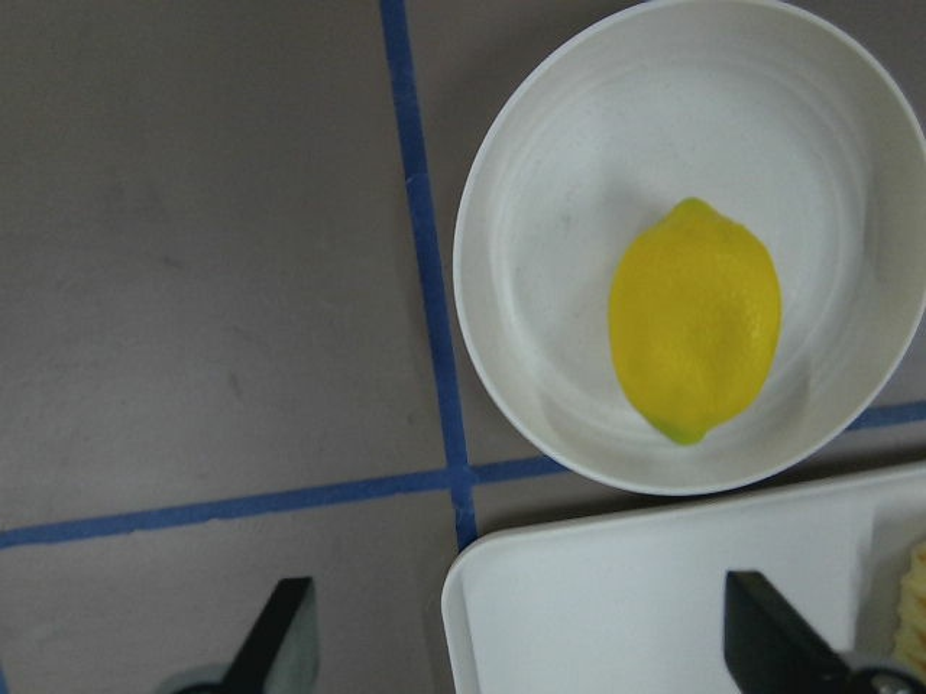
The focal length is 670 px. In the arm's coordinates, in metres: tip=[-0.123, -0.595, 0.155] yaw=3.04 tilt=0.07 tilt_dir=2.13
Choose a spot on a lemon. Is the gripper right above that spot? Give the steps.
Lemon: at (696, 295)
Where the gripper would land: (478, 419)
Gap right in the picture ≈ 0.074 m
Gap up in the picture ≈ 0.061 m
Picture right, in the arm's axes = (cos(yaw), sin(yaw)) = (cos(3.04), sin(3.04)) = (-0.995, 0.101)
Picture up, in the arm's axes = (-sin(yaw), cos(yaw)) = (-0.101, -0.995)
Move = gap right * picture right + gap up * picture up = 0.074 * (-0.995, 0.101) + 0.061 * (-0.101, -0.995) = (-0.080, -0.053) m
Target = tip + move = (-0.123, -0.595) + (-0.080, -0.053) = (-0.203, -0.648) m
Distance to move = sqrt((-0.080)^2 + (-0.053)^2) = 0.096 m
Lined up (within 0.02 m)? 0.096 >= 0.02, so no
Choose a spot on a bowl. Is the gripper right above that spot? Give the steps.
Bowl: at (747, 107)
Where the gripper would land: (478, 419)
Gap right in the picture ≈ 0.113 m
Gap up in the picture ≈ 0.132 m
Picture right, in the arm's axes = (cos(yaw), sin(yaw)) = (cos(3.04), sin(3.04)) = (-0.995, 0.101)
Picture up, in the arm's axes = (-sin(yaw), cos(yaw)) = (-0.101, -0.995)
Move = gap right * picture right + gap up * picture up = 0.113 * (-0.995, 0.101) + 0.132 * (-0.101, -0.995) = (-0.126, -0.120) m
Target = tip + move = (-0.123, -0.595) + (-0.126, -0.120) = (-0.249, -0.715) m
Distance to move = sqrt((-0.126)^2 + (-0.120)^2) = 0.174 m
Lined up (within 0.02 m)? 0.174 >= 0.02, so no
